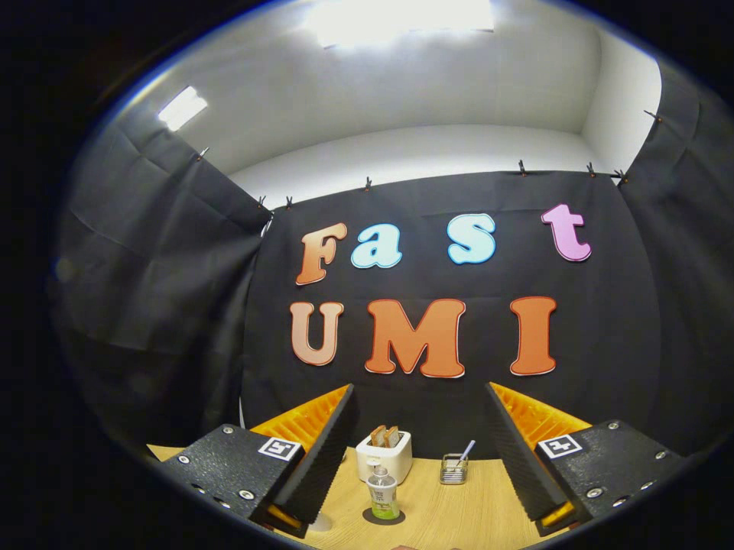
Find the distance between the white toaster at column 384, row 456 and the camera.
453 mm.
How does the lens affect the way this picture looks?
It looks like a fisheye view, with curved distortion and dark, blacked-out corners.
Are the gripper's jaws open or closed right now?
The jaws are open, with a wide gap between them.
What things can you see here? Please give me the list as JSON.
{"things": ["gripper fingers", "square black-and-white markers", "toaster", "bread slices", "bottle", "dark round coaster", "small wire holder", "table", "black curtains", "colourful letters", "clips", "ceiling lights"]}
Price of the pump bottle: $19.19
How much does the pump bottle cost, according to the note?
The note gives its price as $19.19.
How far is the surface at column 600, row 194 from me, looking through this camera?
643 mm.
